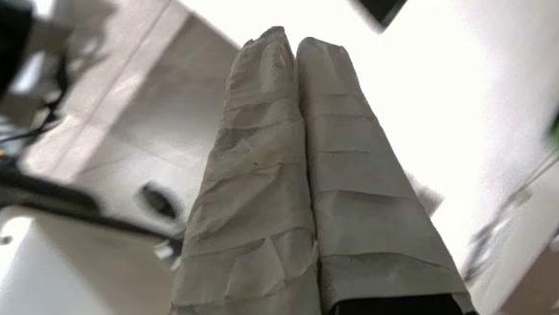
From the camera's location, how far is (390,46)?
692 millimetres

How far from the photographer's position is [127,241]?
0.611 m

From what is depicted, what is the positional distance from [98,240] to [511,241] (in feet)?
2.954

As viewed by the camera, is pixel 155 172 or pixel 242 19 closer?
pixel 242 19

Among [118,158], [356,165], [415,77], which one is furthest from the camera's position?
[118,158]

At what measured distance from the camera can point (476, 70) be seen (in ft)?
2.791

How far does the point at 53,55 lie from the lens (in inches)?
43.07

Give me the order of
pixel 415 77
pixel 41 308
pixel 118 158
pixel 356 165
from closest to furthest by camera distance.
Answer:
pixel 356 165, pixel 41 308, pixel 415 77, pixel 118 158

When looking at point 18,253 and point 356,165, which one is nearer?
point 356,165

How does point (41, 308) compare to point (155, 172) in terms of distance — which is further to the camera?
point (155, 172)

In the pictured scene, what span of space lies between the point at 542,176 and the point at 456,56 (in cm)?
47.6

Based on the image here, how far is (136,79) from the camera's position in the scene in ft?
4.855

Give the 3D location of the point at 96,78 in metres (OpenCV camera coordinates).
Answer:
(-0.418, -0.180, 1.413)

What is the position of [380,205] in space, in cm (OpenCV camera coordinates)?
(1.4, 0.7, 9.0)

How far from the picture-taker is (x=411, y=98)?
77.9 centimetres

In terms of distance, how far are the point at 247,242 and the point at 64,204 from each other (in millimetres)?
553

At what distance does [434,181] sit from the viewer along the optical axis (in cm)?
93.7

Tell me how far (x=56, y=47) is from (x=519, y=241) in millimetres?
947

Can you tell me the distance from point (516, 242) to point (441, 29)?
0.661 m

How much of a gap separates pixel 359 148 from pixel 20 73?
1085 millimetres

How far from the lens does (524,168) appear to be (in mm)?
1112

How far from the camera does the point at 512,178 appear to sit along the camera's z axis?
110.2 cm

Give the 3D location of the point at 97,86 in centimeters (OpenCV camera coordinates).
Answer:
(-42.0, -16.4, 142.6)
